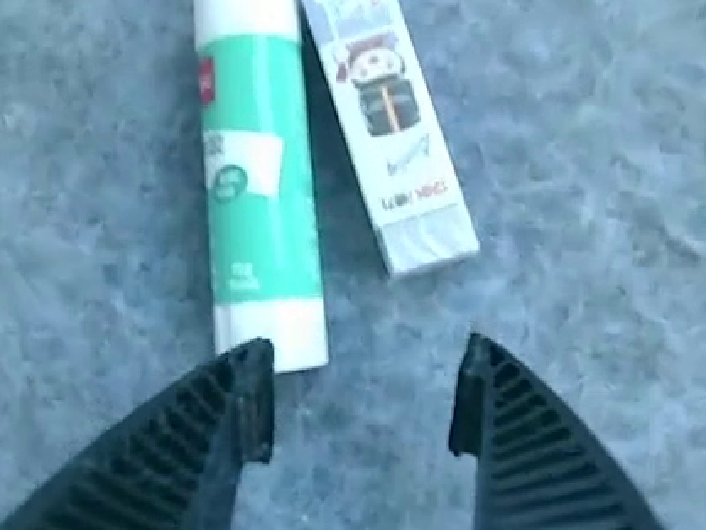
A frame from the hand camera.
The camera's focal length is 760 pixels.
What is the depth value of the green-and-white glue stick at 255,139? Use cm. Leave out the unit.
13.3

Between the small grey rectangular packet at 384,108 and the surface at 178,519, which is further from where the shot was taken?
small grey rectangular packet at 384,108

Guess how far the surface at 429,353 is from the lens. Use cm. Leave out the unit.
14.3

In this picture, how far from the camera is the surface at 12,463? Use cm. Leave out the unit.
14.9

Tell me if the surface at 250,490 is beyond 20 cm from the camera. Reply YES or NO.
NO

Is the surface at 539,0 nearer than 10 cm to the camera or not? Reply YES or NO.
NO

